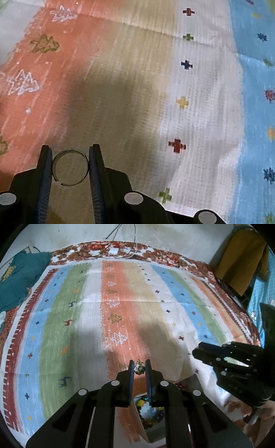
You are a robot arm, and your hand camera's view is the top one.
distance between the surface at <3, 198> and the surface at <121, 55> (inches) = 10.2
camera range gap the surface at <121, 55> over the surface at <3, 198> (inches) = 9.3
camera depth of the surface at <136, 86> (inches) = 11.3
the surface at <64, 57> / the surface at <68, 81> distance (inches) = 1.5
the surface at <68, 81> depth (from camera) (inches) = 10.8
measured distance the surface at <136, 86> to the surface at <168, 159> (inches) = 3.8
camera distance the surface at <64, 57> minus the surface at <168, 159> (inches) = 1.6
